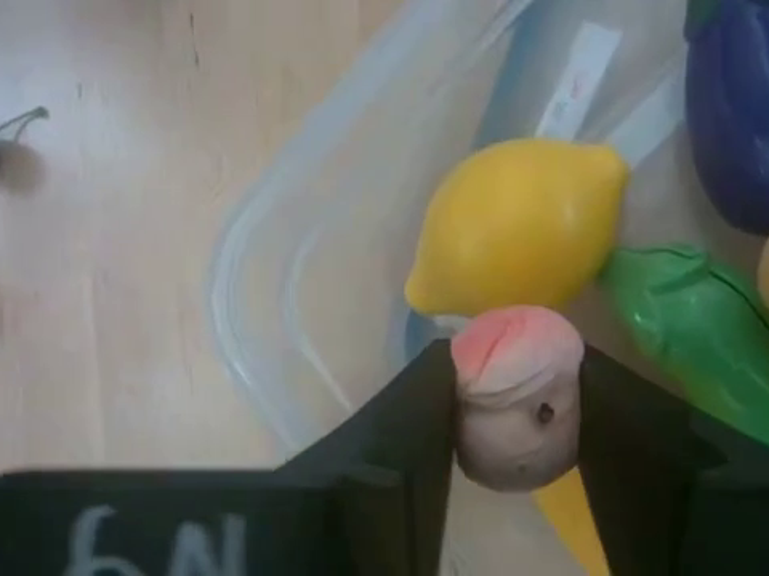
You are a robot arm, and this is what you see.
If the image were rotated 180 degrees in its own plane, which side of the yellow lemon located at column 519, row 224 would the green cucumber located at column 708, row 335 be on, left or right?
Left
From this camera angle, which side of the yellow lemon located at column 519, row 224 should you avoid searching to find the green cucumber located at column 708, row 335: left or right?
Left
